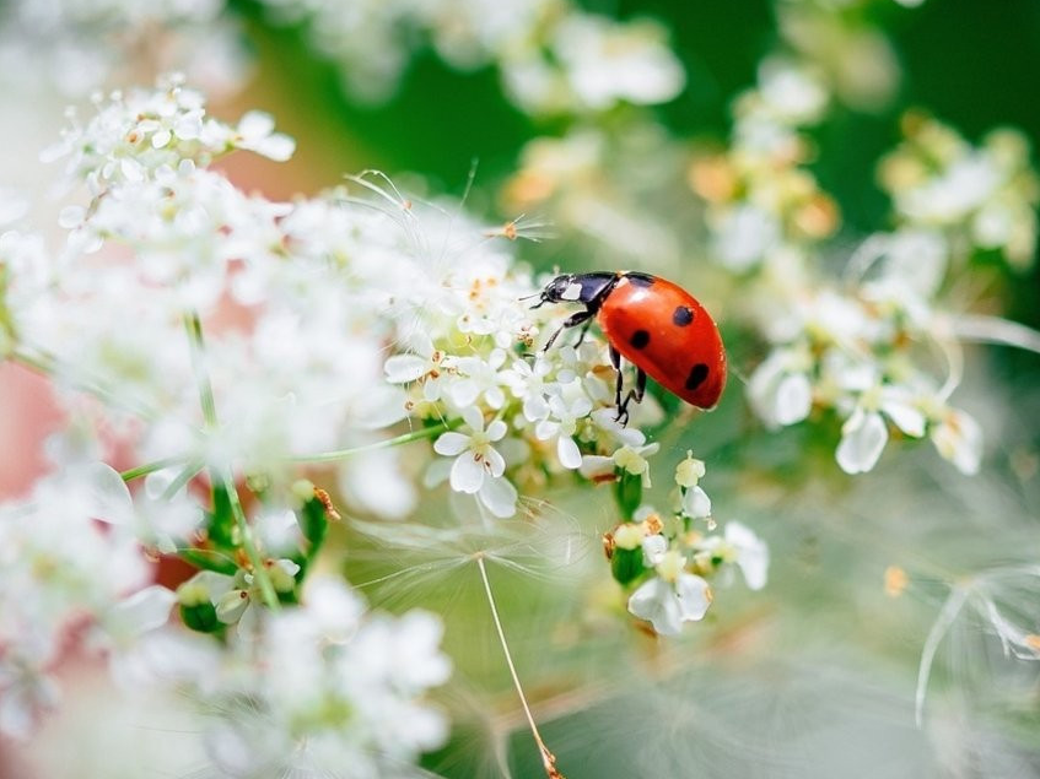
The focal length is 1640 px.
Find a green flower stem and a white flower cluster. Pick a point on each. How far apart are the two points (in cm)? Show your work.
Green flower stem: pixel (217, 472), depth ≈ 5.2 cm
White flower cluster: pixel (896, 302), depth ≈ 6.6 cm
Difference across the image ≈ 2.4 cm
Depth difference = 6.6 − 5.2 = 1.4 cm
Distance = √(difference across the image² + depth difference²) = √(2.4² + 1.4²) = 2.8 cm
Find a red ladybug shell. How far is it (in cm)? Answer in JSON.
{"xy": [667, 337], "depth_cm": 5.9}
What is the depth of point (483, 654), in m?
0.07
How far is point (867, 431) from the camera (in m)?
0.06
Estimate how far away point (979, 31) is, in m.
0.10
